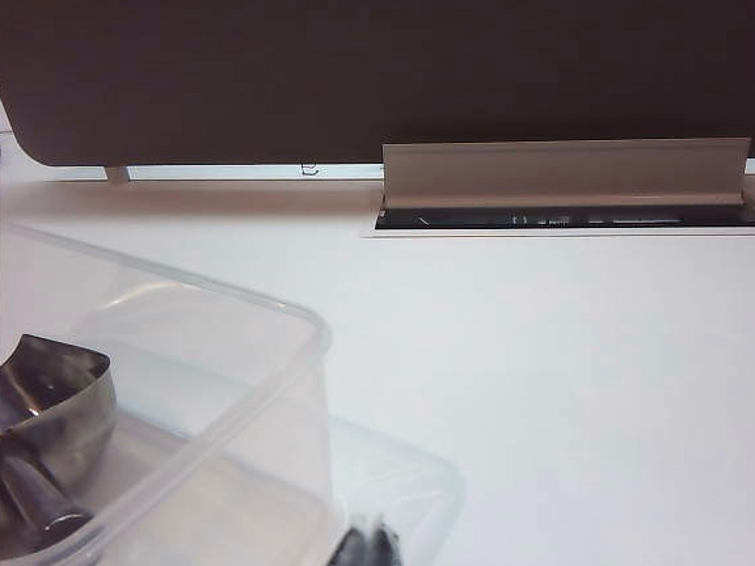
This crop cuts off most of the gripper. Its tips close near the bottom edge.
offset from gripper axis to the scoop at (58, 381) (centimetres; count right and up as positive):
-17.8, -7.6
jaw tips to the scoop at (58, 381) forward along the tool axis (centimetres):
18.7
